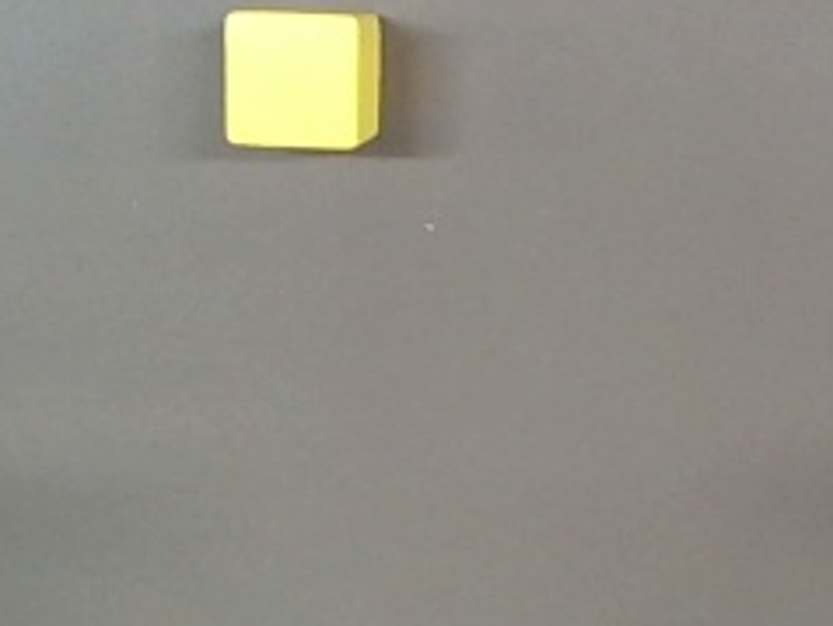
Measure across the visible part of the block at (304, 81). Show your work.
True size ≈ 5.1 cm
Edge pixels: (304, 12), (304, 152)
Size in pixels = 152 - 12 = 140 px
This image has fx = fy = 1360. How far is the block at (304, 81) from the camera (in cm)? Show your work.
Distance = focal length * true size / size in pixels = 1360 * 5.1 / 140 = 49.5 cm
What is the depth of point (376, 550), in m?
0.582
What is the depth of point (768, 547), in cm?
57.5
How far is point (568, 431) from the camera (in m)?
0.569
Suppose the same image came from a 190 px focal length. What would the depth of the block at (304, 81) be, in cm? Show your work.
Distance = focal length * true size / size in pixels = 190 * 5.1 / 140 = 6.9 cm
